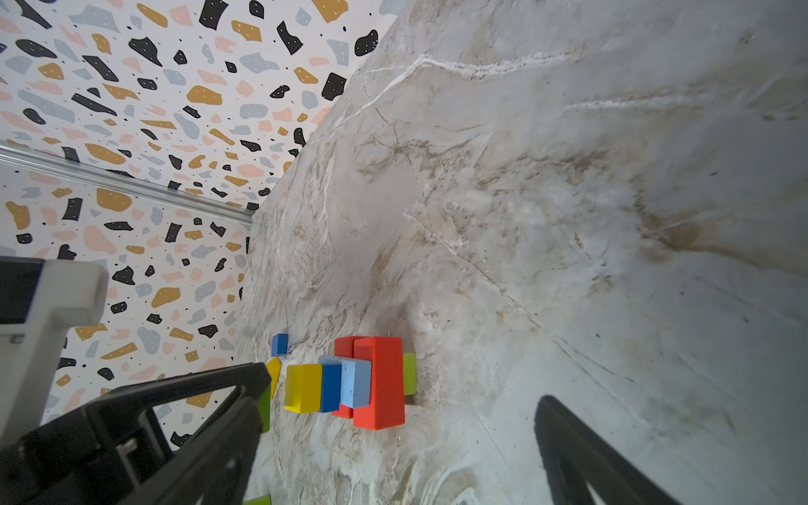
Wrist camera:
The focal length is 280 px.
Give the along-axis distance from the fingertip plane to the yellow block at pixel <304, 376>. Give it in inches. No need to be exact. Roughly 3 in.
Give the distance from the end effector fingertips to the blue block at pixel <332, 370>. Give it in inches. No need to be exact. Roughly 5 in.
Compared with the jaws, is the yellow block at pixel <304, 376> on the left or the right? Left.
